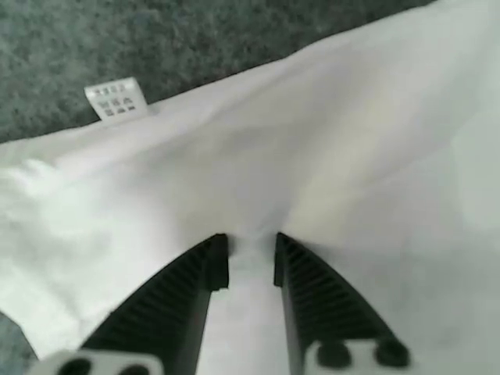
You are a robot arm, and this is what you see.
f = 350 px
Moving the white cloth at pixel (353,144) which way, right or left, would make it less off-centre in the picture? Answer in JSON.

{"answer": "left"}

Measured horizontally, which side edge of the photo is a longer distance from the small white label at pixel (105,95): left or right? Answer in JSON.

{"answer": "right"}

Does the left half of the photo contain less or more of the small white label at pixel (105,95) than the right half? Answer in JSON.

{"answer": "more"}

